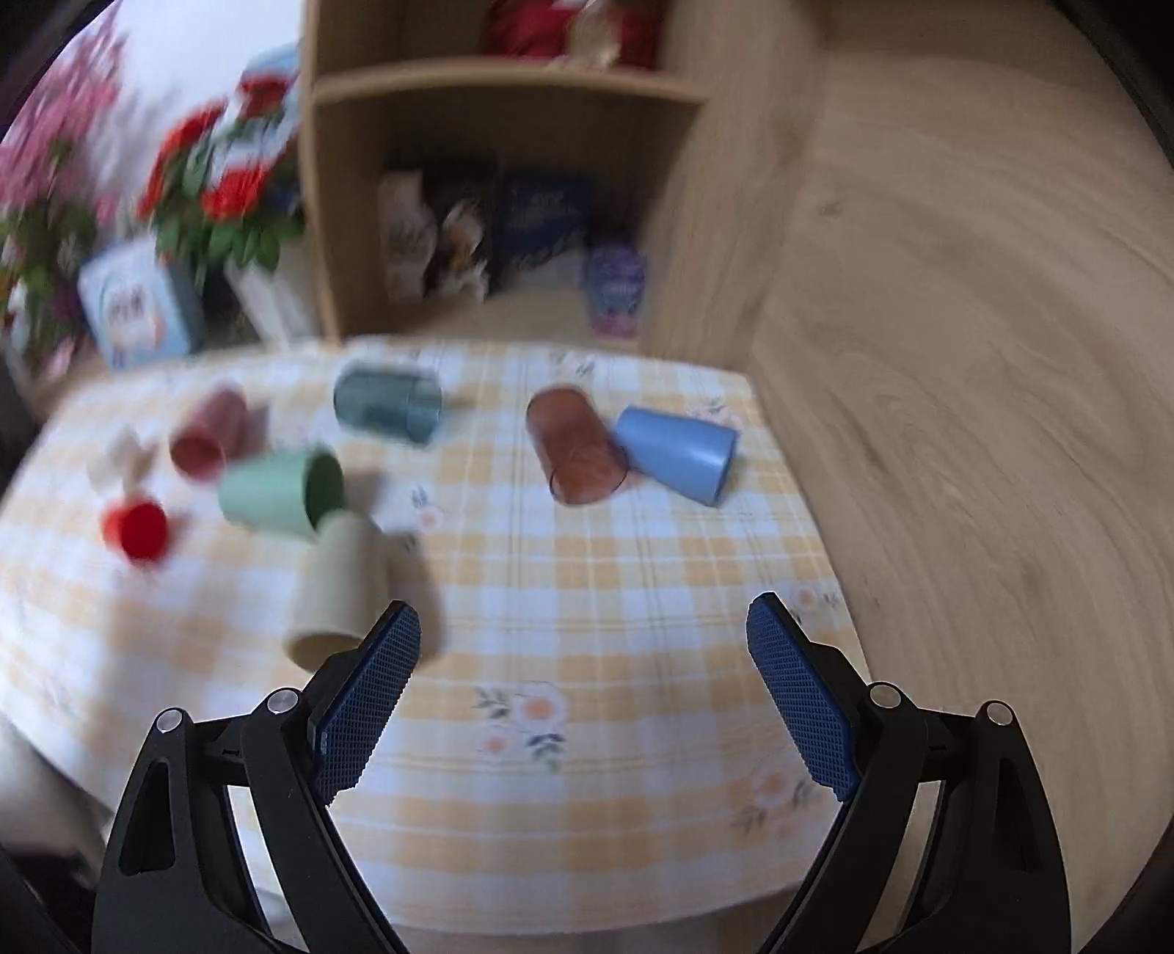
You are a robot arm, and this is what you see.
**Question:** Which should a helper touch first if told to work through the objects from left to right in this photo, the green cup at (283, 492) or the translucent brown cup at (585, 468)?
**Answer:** the green cup

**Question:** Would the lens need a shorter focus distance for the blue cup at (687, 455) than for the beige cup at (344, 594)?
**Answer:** no

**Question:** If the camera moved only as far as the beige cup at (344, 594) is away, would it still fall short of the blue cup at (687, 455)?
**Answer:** yes

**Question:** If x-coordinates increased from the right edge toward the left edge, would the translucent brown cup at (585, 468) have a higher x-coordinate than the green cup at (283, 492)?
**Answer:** no

